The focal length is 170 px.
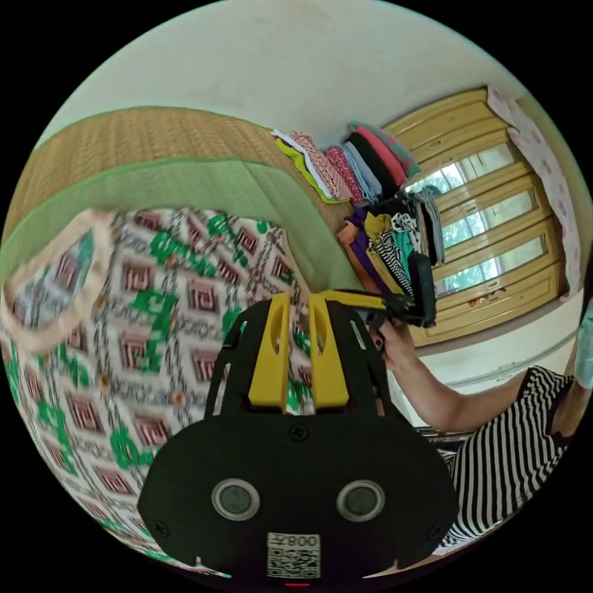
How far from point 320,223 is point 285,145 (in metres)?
0.344

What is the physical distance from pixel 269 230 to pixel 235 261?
104mm

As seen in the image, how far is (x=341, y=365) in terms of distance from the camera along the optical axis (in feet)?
0.245

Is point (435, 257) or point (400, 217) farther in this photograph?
point (435, 257)

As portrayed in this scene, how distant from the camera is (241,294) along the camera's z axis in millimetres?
230

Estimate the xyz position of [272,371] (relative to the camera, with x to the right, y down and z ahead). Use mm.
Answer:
(-11, 30, 72)

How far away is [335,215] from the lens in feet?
1.933

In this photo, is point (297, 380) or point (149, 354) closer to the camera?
point (149, 354)

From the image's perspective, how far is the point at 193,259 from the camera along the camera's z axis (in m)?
0.199

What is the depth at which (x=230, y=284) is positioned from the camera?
22.4 centimetres

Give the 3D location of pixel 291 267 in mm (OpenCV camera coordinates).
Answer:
(-13, -62, 312)

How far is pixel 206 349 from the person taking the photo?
0.175 m

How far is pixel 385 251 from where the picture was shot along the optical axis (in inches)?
18.18

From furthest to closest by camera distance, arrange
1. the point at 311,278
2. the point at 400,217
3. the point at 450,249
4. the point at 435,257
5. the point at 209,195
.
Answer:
the point at 450,249 → the point at 435,257 → the point at 400,217 → the point at 311,278 → the point at 209,195

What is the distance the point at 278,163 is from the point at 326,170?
0.192 meters

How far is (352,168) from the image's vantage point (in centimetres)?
68.5

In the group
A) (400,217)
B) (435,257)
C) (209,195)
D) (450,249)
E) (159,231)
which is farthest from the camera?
(450,249)

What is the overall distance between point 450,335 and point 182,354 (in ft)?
6.023

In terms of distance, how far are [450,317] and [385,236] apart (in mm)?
1205

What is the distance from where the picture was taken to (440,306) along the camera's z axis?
3.717ft

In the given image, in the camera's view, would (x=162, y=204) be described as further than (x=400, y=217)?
No

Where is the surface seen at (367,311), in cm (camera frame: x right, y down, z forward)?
(9.0, 1.1, 21.6)

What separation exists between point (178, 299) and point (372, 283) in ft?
1.650
